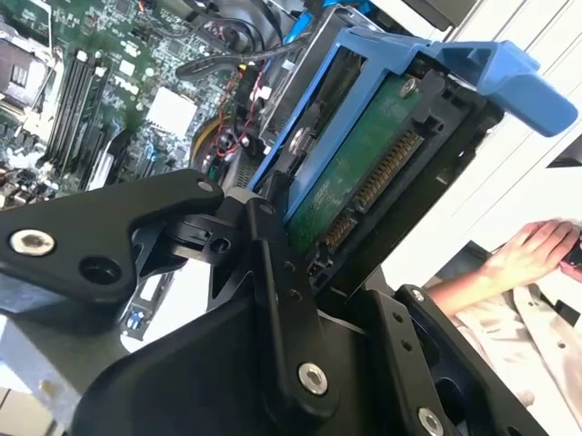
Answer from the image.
camera distance the spot at (231, 131) minus the spot at (403, 306): 0.260 meters
the spot at (485, 185)/the spot at (99, 211) farther from lens: the spot at (485, 185)
the spot at (551, 104) vs the spot at (30, 136) nearer: the spot at (551, 104)
